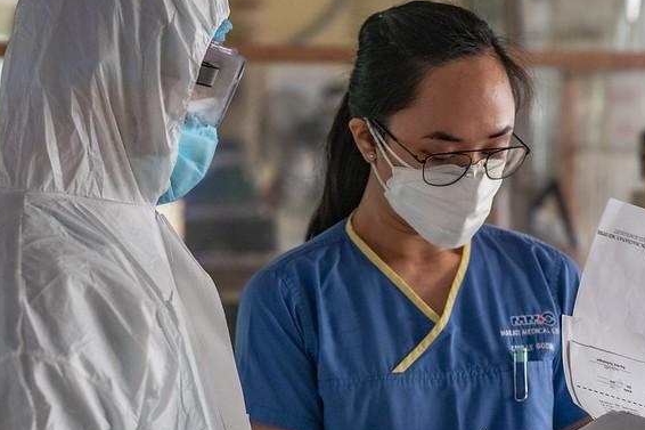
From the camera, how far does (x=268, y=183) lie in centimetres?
395

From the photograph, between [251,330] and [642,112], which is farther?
[642,112]

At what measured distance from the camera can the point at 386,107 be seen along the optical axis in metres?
1.35

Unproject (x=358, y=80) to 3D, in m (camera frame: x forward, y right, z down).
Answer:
(1.40, 0.05, -0.18)

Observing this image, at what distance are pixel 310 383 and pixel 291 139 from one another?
2.63m

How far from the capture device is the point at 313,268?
1.33 meters

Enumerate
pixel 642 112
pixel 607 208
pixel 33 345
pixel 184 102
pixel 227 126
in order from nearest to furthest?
pixel 33 345, pixel 184 102, pixel 607 208, pixel 642 112, pixel 227 126

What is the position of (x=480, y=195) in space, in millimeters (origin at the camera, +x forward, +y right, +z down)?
(1341, 199, -24)

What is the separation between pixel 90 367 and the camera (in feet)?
2.93

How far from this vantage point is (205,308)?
1.13 metres

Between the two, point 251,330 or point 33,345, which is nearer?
point 33,345

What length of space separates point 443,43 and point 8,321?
67 cm

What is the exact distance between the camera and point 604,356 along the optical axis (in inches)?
49.1

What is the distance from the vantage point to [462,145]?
1.31 m

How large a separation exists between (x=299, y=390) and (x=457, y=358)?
0.20m

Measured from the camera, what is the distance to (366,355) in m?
1.29

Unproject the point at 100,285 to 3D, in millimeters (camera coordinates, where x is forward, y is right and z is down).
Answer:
(940, -196, 62)

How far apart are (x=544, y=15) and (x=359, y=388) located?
6.74ft

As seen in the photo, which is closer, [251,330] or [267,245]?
[251,330]

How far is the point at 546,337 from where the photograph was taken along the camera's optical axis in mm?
1330

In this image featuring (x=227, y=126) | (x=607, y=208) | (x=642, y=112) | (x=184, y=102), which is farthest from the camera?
(x=227, y=126)

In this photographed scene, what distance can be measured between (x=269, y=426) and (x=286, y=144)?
2694mm

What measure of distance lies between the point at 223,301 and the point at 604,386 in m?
1.19
